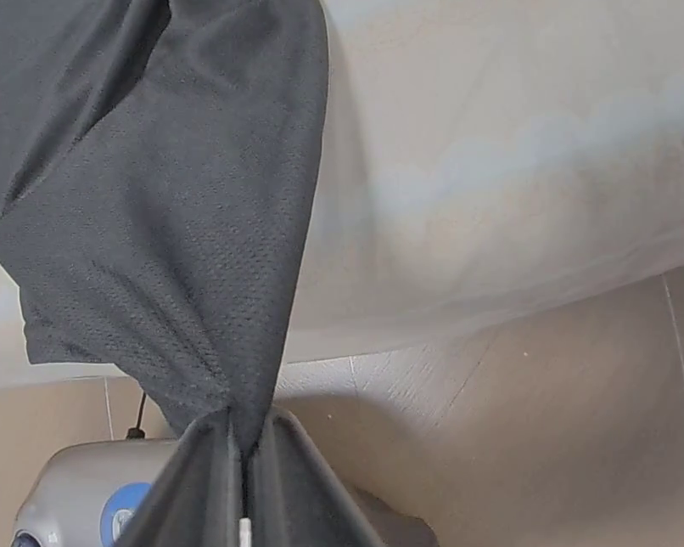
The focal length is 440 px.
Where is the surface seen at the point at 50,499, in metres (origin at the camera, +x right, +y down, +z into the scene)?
(-0.280, 0.249, 0.373)

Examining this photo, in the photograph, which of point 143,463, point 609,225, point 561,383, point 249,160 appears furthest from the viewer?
point 561,383

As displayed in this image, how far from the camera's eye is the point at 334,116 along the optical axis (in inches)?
6.14

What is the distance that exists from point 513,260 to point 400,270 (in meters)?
0.043

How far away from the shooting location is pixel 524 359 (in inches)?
21.05

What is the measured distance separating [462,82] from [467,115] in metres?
0.012

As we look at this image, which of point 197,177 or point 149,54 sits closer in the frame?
point 197,177

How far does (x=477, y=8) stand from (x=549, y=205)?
0.076 m

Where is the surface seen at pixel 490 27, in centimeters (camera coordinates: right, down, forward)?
(5.8, -8.6, 14.5)

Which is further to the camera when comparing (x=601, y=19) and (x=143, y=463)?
(x=143, y=463)

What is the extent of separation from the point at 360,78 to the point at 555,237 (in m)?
0.093

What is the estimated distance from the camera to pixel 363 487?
553 mm

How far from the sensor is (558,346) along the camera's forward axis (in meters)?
0.527

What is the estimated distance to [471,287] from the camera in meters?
0.180

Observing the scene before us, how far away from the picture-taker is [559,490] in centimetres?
50.7

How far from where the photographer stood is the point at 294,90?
0.141 metres

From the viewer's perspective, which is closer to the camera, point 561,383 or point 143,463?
point 143,463

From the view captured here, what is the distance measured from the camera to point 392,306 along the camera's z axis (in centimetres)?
18.6

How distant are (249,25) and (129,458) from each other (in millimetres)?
408

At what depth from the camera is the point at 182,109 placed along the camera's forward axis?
0.492 feet

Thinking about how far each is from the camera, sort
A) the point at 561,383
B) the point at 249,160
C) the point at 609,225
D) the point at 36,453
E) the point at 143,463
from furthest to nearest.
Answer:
the point at 36,453 > the point at 561,383 > the point at 143,463 > the point at 609,225 > the point at 249,160

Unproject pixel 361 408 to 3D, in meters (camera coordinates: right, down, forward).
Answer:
(0.028, 0.170, 0.566)

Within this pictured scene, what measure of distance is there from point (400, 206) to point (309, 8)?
0.083m
